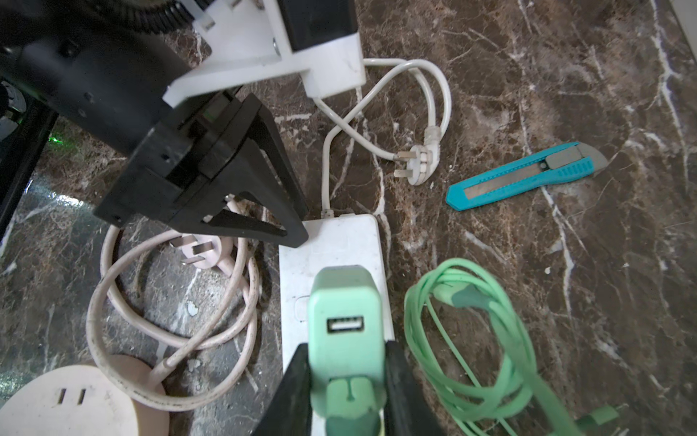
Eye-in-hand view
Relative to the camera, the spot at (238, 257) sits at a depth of 19.4 cm.
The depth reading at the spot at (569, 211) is 23.1 cm.
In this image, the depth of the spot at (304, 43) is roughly 10.1 cm.
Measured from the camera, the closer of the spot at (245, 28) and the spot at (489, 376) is the spot at (245, 28).
